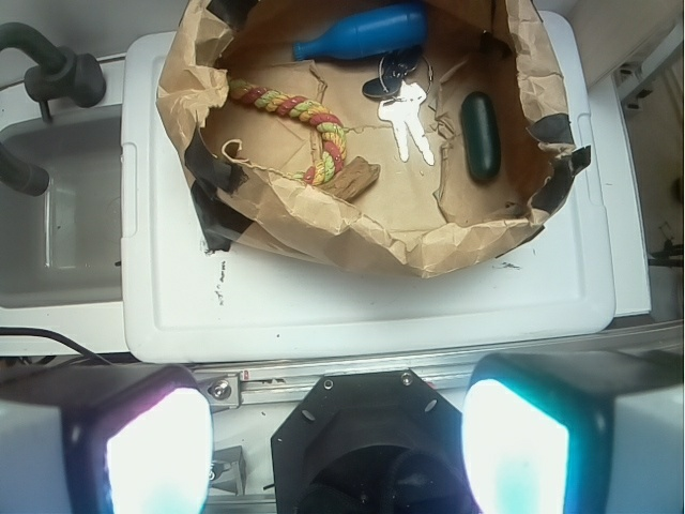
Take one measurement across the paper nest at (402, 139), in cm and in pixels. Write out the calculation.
True size: about 22.8 cm
Edges: (170, 139), (574, 139)
Size in pixels = 574 - 170 = 404 px
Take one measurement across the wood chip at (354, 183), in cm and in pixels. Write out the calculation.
True size: about 2.5 cm
Edges: (342, 168), (362, 193)
Size in pixels = sqrt((362 - 342)^2 + (193 - 168)^2) = 32 px
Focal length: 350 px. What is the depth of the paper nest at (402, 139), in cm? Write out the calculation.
Depth = focal length * true size / size in pixels = 350 * 22.8 / 404 = 19.8 cm
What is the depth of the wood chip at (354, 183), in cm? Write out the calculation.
Depth = focal length * true size / size in pixels = 350 * 2.5 / 32 = 27.3 cm
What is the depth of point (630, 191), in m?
0.290
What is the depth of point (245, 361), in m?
0.286
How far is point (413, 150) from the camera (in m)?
0.302
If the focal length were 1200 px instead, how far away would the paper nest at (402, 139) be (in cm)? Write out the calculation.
Depth = focal length * true size / size in pixels = 1200 * 22.8 / 404 = 67.7 cm
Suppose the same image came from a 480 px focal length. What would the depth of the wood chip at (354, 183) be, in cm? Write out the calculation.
Depth = focal length * true size / size in pixels = 480 * 2.5 / 32 = 37.5 cm
